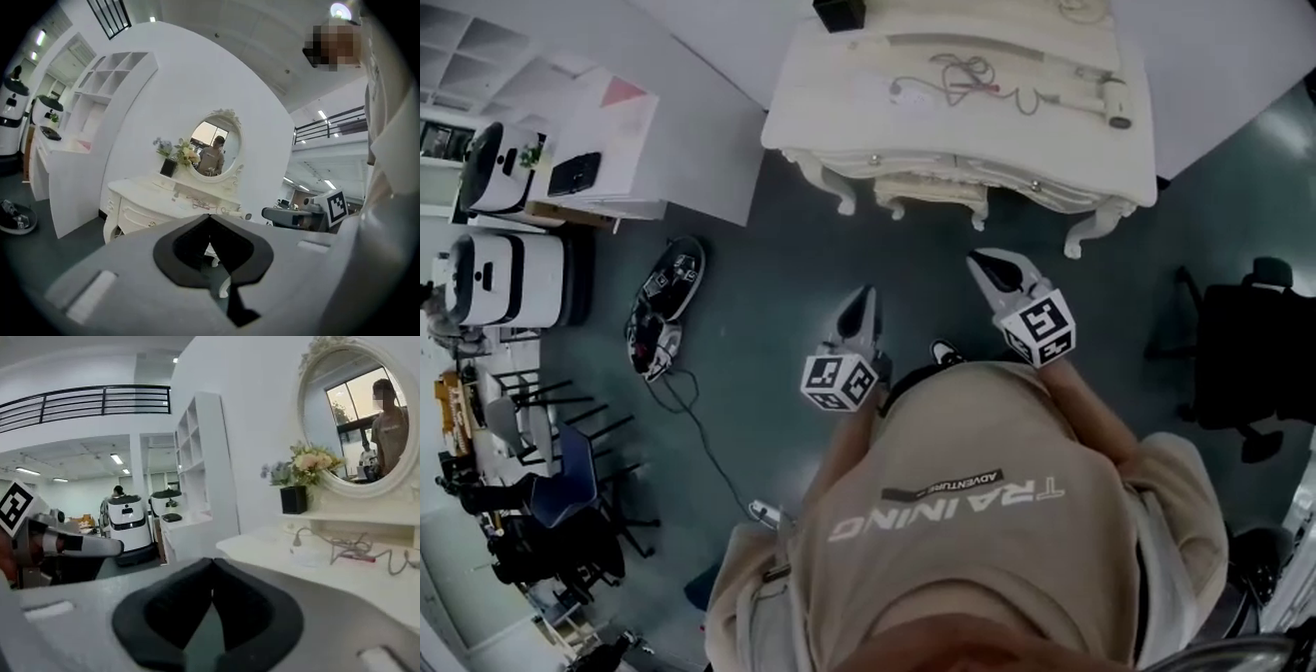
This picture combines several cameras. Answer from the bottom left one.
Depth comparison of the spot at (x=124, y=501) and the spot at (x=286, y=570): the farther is the spot at (x=124, y=501).
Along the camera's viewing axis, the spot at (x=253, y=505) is 1187 mm out.
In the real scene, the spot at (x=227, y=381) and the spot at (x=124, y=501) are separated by 2171 mm, point to point.
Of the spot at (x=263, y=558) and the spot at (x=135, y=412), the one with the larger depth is the spot at (x=135, y=412).
